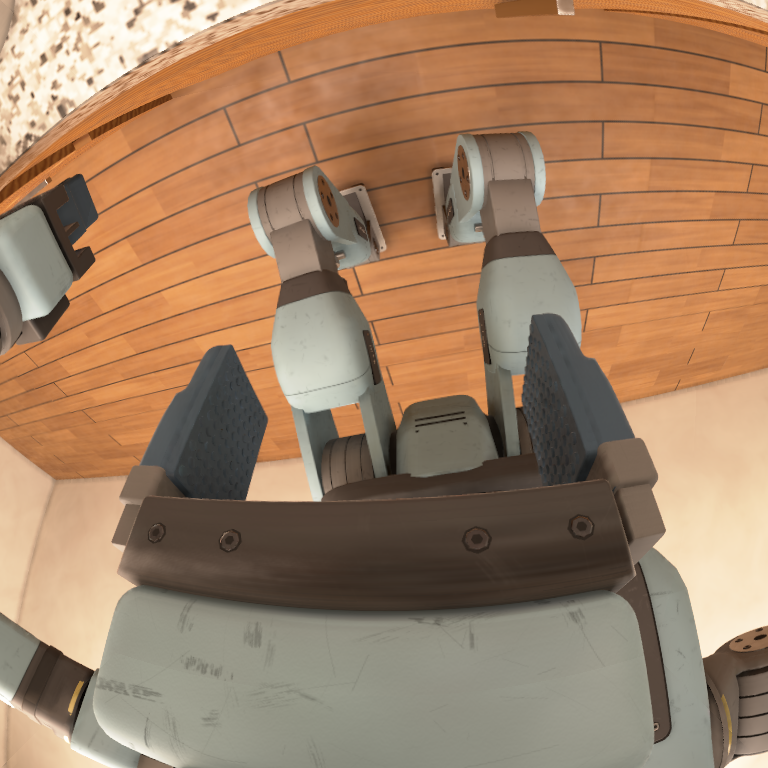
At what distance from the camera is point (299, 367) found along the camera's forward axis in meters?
0.55

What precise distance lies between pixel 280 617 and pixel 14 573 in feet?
11.46

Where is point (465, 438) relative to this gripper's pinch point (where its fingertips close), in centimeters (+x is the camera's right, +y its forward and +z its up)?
(10.9, 38.8, -7.7)

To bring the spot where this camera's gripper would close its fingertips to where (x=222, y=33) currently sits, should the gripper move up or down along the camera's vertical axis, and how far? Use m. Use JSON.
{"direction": "up", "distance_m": 0.160}

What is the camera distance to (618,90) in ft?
2.44

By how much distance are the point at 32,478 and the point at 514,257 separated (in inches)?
139.12

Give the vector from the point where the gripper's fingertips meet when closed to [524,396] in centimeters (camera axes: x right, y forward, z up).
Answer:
(4.9, 0.0, -0.8)

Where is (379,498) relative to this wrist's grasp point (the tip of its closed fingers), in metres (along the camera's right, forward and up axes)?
(-0.005, 0.355, -0.148)

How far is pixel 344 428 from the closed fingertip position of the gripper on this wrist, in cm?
178.9

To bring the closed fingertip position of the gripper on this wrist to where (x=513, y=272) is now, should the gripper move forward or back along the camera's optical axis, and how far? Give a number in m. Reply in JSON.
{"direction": "forward", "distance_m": 0.373}

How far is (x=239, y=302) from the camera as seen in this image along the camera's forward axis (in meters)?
1.30

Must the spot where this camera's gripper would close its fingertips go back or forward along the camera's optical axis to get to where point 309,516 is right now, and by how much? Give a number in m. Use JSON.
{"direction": "back", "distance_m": 0.065}

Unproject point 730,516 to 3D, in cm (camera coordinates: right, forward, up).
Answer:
(162.1, 128.5, -62.0)

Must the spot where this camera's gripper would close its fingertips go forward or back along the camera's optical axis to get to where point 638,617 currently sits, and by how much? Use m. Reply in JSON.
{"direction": "forward", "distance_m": 0.075}

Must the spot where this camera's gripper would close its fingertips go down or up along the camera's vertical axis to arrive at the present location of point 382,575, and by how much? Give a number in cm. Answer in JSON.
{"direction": "down", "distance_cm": 3.4}

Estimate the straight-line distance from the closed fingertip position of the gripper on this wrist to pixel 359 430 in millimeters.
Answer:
1801

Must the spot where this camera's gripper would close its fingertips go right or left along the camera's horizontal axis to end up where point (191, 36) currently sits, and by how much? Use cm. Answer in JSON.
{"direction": "left", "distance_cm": 7.7}

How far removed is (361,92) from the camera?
80.4 centimetres

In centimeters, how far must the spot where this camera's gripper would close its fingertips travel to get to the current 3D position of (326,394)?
43.7

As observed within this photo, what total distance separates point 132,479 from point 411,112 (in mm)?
1056
